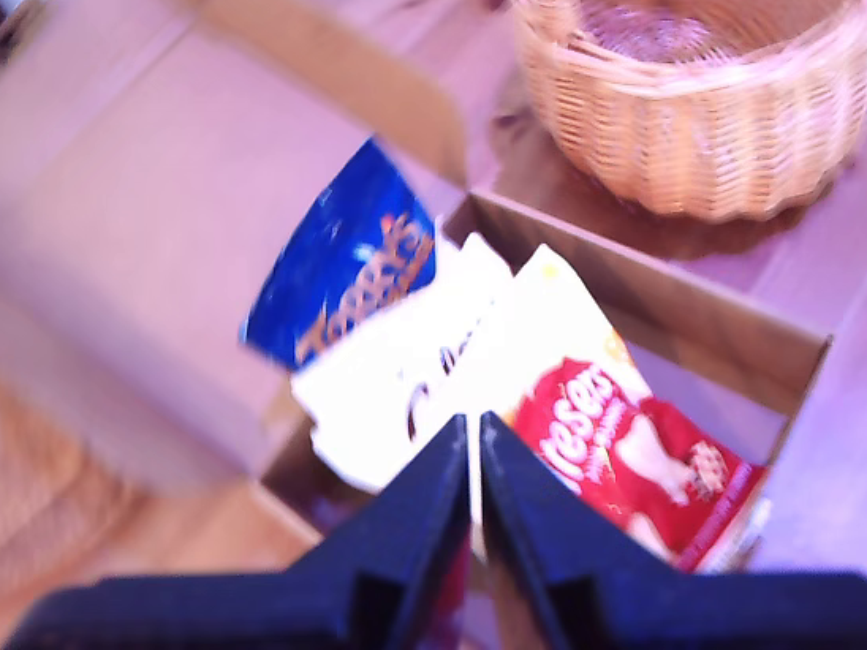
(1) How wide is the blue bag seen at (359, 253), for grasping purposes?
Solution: 5.7 cm
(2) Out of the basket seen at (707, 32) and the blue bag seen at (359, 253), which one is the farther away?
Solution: The basket
